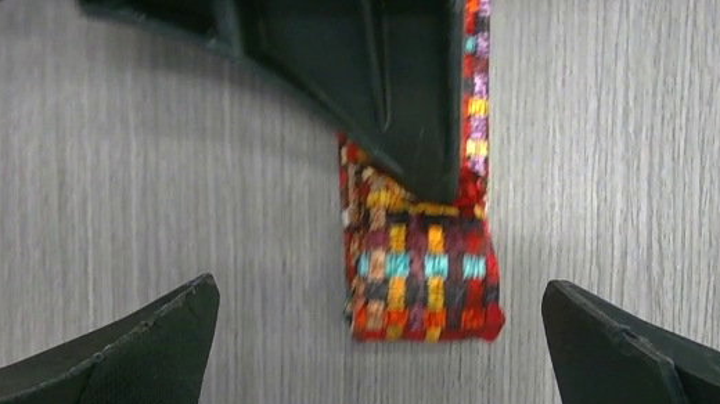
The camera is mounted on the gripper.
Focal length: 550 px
Tell the distance of the fingers tips to the woven strap @ (420, 259). I need it in cm.
About 1.5 cm straight-line.
